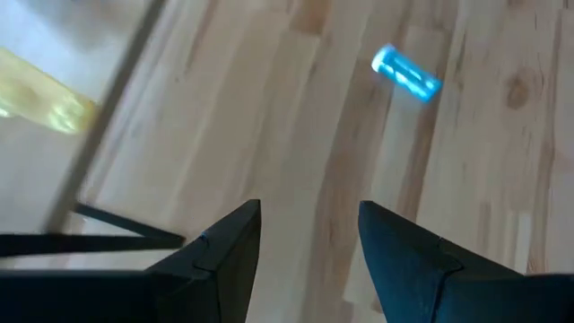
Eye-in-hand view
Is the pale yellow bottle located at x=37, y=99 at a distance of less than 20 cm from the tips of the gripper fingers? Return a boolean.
True

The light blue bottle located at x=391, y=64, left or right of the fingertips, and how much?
Right 8.7 cm.

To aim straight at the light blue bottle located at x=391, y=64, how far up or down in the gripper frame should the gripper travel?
Up 5.1 cm.

